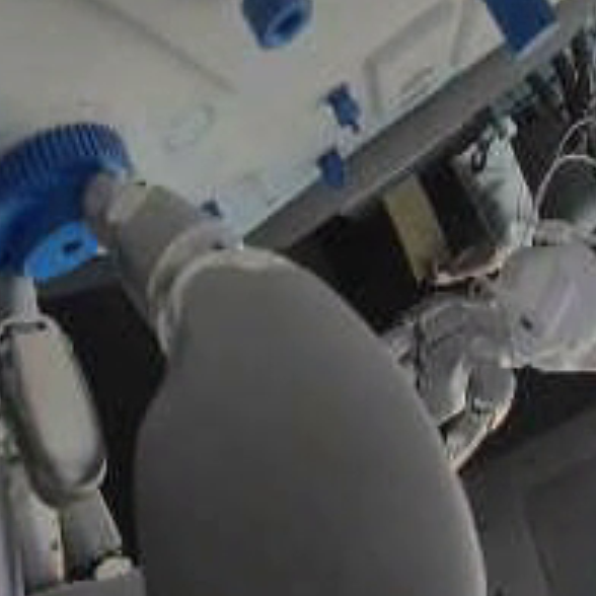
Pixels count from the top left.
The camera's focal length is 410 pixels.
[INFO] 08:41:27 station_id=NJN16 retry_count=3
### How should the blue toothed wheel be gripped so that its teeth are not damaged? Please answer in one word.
Gently

### how much further is the surface at 357,92 than the surface at 147,4 from the cam
In mm, please. Roughly is fine. Just the number.
170

### depth of the gear at 38,196
In mm, please. Roughly is fine. Just the number.
101

### Which is nearer to the camera, would you say: the surface at 138,95 or the surface at 7,156?
surface at 7,156

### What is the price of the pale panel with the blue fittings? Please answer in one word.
Unknown

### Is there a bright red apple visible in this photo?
No, there is no bright red apple in view.

### How far does the surface at 25,110 lie from the point of view of this shot (mm)? Roughly is fine. Just the number.
87

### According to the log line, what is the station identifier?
It is NJN16.

